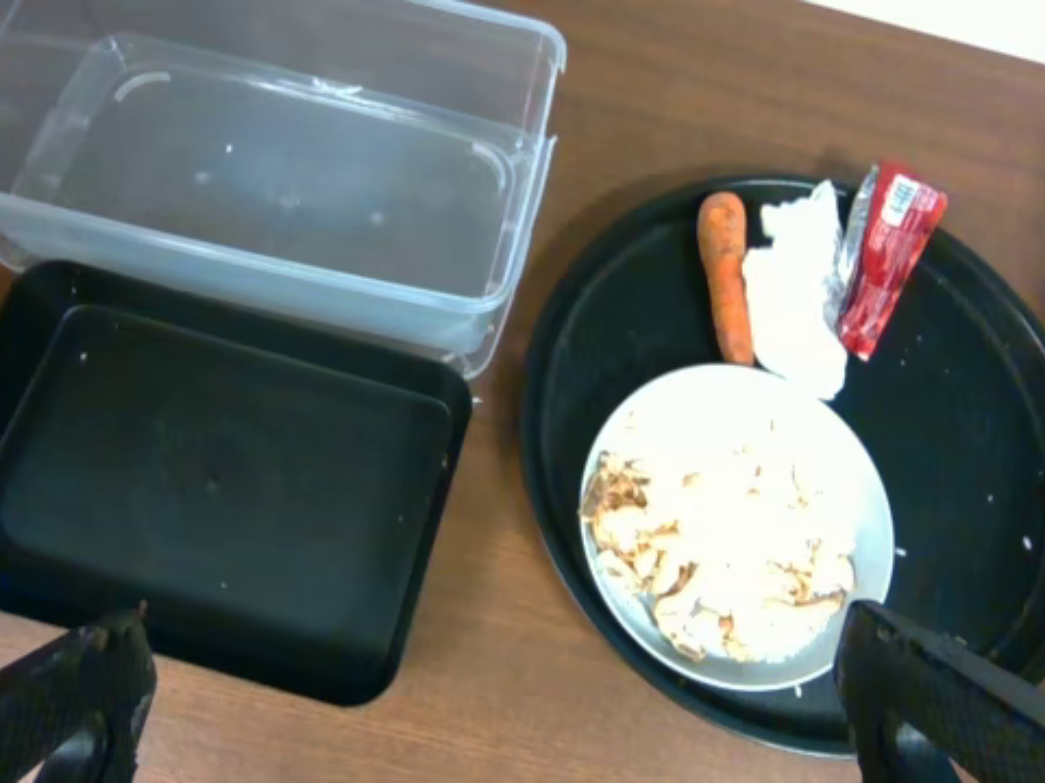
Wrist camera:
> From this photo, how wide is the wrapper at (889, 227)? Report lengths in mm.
48mm.
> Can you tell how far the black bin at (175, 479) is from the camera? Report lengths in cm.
40.9cm.
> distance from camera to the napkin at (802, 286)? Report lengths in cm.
46.4cm.
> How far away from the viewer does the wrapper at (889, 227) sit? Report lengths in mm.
474mm.
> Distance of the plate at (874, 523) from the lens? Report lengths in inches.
16.5in.
